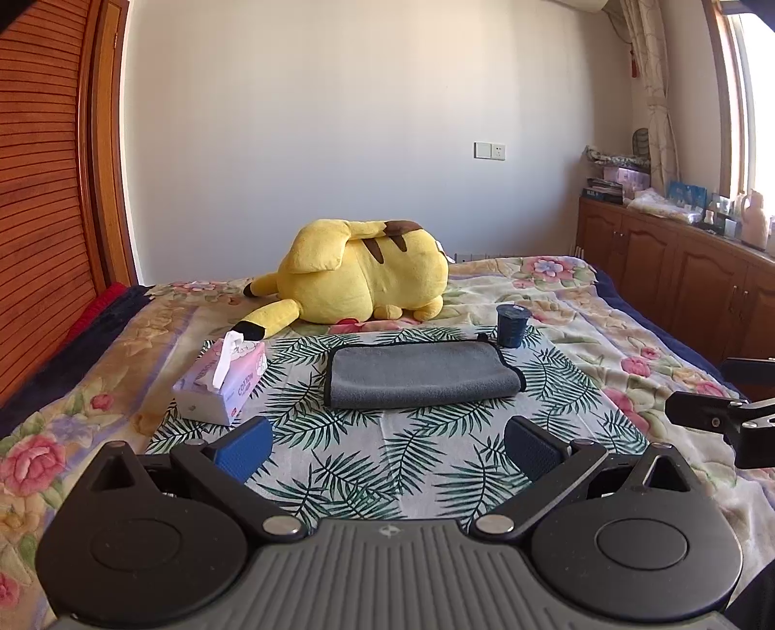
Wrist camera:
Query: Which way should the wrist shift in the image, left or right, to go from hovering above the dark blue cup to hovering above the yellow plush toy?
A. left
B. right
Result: A
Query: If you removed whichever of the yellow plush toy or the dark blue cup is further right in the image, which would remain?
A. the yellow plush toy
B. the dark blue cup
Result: A
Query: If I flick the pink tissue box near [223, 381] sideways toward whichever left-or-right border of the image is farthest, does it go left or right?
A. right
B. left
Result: A
